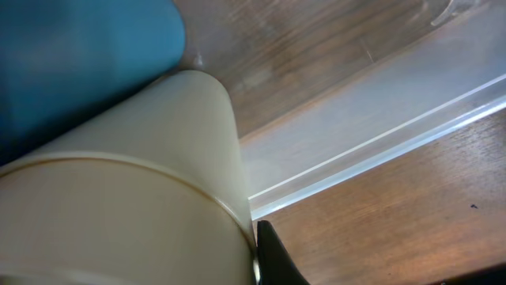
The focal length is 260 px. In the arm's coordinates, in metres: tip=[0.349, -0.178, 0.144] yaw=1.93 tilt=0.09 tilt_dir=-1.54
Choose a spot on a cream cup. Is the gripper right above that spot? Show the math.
Cream cup: at (119, 199)
Spot straight below the gripper: (267, 110)
Offset right in the picture ≈ -0.030 m
Offset up in the picture ≈ 0.031 m (measured parallel to the ground, though from here the point appears below the landing spot)
Picture right, in the arm's axes = (cos(yaw), sin(yaw)) = (cos(1.93), sin(1.93)) = (-0.352, 0.936)
Picture up, in the arm's axes = (-sin(yaw), cos(yaw)) = (-0.936, -0.352)
Move = offset right × picture right + offset up × picture up = -0.030 × (-0.352, 0.936) + 0.031 × (-0.936, -0.352) = (-0.018, -0.039) m
New position = tip + move = (0.349, -0.178) + (-0.018, -0.039) = (0.331, -0.217) m
Length of the move = √((-0.018)² + (-0.039)²) = 0.043 m
Lined up (within 0.02 m)? 0.043 ≥ 0.02, so no
